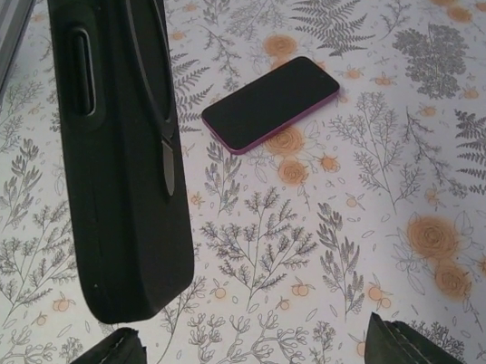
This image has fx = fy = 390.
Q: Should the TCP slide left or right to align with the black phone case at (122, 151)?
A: left
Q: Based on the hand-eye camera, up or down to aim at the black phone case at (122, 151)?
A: up
